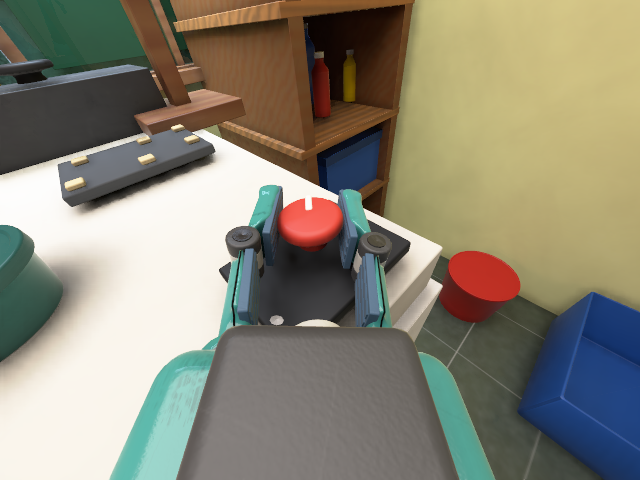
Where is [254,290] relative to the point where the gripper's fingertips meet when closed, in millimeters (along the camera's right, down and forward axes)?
(-20, 33, -46)

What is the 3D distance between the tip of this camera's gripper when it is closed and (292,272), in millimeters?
34

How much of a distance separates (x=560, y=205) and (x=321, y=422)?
3.880 ft

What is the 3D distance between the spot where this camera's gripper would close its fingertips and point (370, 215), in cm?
8.1

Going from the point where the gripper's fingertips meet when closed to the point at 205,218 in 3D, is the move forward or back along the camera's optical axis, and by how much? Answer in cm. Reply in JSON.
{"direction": "forward", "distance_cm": 8.1}

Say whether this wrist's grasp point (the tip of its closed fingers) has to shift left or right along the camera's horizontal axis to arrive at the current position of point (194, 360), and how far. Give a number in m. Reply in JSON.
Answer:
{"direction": "left", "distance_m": 0.022}

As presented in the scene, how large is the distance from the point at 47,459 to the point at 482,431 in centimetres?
110.9

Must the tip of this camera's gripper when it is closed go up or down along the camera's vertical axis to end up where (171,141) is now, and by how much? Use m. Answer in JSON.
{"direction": "up", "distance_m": 0.123}

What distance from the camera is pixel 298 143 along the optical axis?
31.21 inches

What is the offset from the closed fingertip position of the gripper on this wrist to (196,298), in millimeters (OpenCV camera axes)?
(-77, 53, 17)

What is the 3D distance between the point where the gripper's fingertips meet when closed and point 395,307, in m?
0.080

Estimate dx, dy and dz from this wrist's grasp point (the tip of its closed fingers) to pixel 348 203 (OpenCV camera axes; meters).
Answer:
(0.022, -0.007, -0.009)

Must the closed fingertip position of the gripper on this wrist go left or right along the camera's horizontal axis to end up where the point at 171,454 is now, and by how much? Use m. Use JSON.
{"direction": "left", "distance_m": 0.020}

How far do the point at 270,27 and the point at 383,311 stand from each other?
81.3 cm

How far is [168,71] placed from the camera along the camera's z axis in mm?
395

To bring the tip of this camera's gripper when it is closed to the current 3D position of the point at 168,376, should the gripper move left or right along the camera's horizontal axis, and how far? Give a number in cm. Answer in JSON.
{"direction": "left", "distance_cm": 2.6}

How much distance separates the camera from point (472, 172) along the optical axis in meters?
0.972

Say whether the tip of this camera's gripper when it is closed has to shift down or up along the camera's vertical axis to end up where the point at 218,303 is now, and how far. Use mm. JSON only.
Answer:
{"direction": "down", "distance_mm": 55}

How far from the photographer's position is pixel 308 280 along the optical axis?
0.131 metres

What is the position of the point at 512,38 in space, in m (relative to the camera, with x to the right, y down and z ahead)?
(0.587, -0.614, 0.693)
